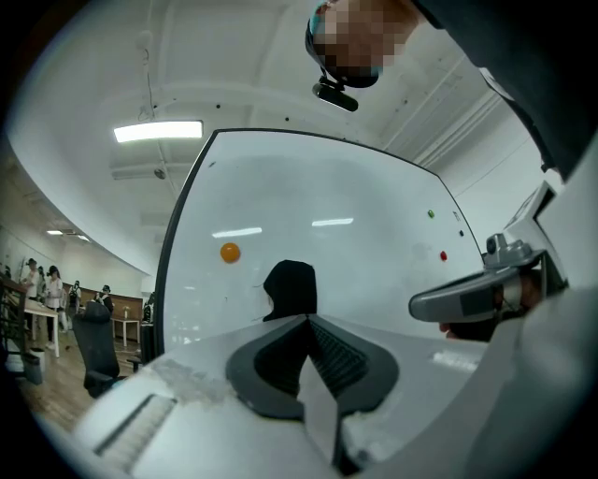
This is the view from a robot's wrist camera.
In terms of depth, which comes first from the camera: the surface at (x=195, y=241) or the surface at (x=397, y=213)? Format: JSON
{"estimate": "surface at (x=195, y=241)"}

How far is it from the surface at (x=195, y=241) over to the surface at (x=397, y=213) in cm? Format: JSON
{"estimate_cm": 45}

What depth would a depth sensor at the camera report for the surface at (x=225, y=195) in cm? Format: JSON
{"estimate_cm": 25}

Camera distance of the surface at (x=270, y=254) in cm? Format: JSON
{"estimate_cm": 22}

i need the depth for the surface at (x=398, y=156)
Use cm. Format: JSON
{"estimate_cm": 52}

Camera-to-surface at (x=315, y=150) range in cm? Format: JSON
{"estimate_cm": 37}

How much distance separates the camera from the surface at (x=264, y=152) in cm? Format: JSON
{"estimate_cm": 33}

